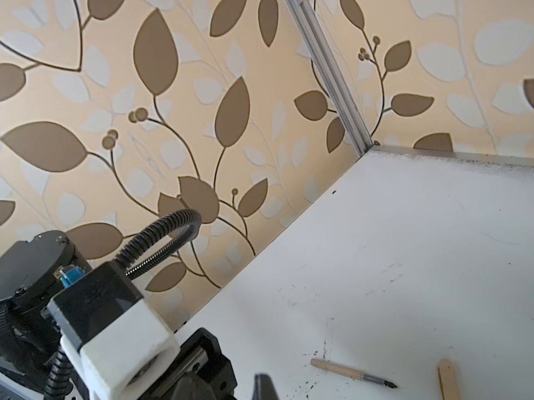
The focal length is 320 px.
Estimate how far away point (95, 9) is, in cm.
62.4
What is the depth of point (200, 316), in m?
0.744
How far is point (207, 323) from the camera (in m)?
0.706
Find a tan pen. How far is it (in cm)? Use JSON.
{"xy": [329, 366], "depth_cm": 46.0}
